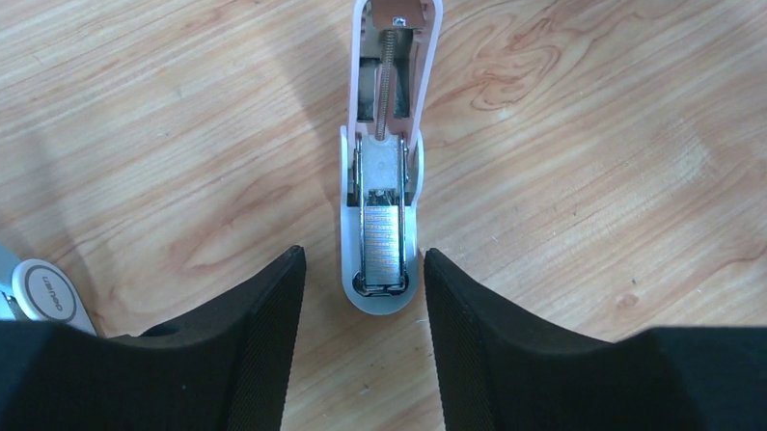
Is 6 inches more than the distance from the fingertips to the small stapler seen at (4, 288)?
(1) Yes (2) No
(1) Yes
